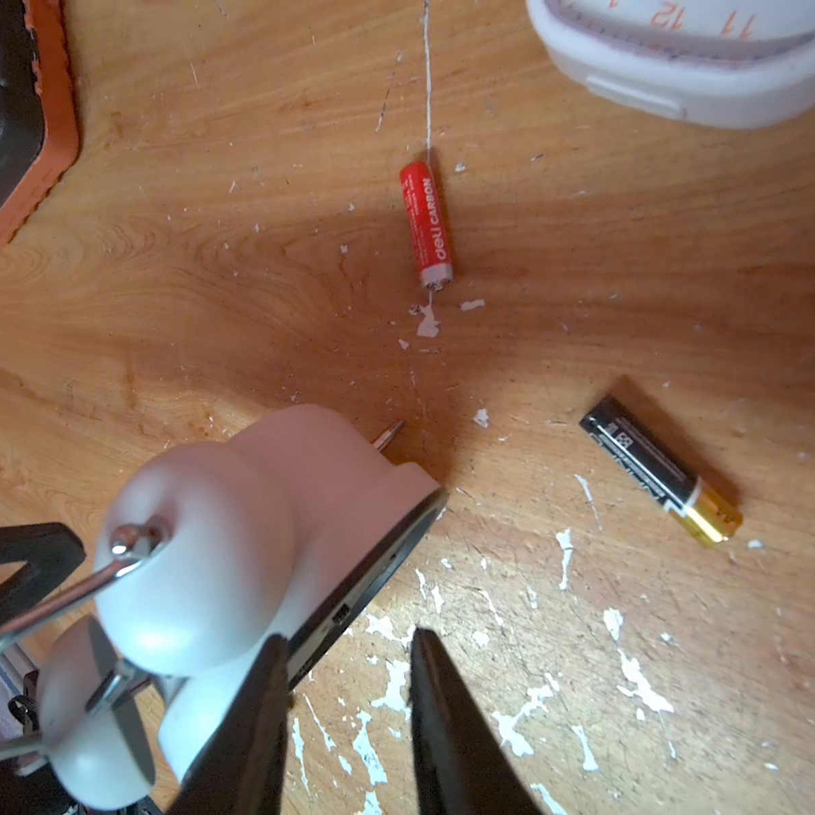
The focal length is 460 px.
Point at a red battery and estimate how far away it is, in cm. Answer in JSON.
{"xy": [426, 225], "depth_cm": 18.3}
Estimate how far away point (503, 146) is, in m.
0.177
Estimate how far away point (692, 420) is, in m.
0.145
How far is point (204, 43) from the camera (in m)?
0.280
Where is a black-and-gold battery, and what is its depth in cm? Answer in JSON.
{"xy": [661, 469], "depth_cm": 13.9}
